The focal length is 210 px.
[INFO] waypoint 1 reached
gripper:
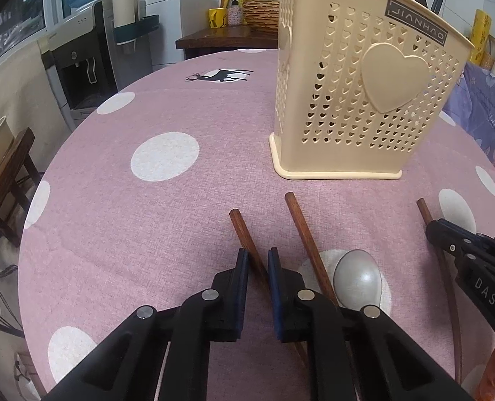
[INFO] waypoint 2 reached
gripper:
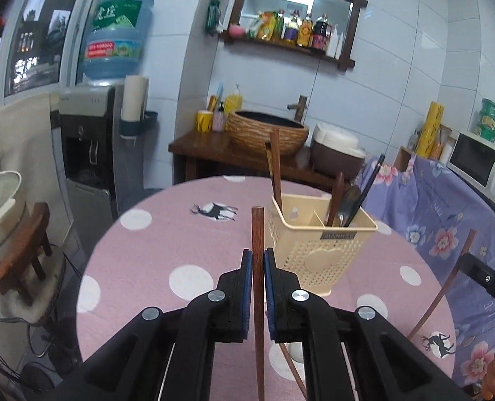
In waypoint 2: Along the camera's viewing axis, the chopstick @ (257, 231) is 4.4 inches out.
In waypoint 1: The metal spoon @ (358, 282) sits 4.2 inches from the camera.
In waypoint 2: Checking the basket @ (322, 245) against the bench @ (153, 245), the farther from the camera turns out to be the bench.
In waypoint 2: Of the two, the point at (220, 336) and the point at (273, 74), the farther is the point at (273, 74).
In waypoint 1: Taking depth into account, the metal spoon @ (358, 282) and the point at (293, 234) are 2.1 inches apart.
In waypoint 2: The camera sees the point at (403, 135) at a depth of 42.7 inches.
